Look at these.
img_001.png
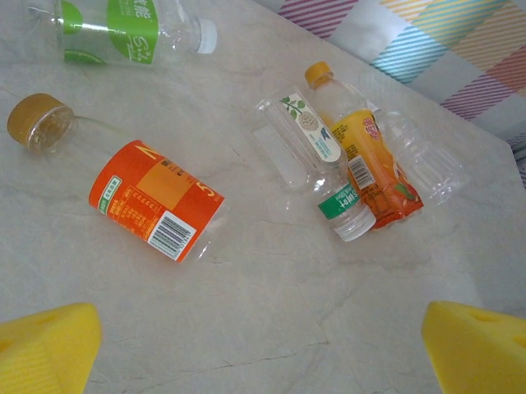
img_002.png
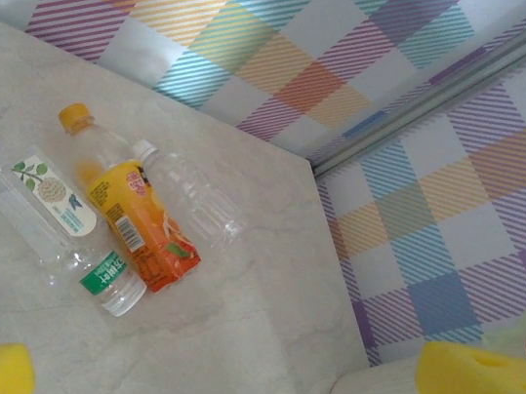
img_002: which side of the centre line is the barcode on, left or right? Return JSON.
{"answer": "left"}

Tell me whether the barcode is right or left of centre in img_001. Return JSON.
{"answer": "left"}

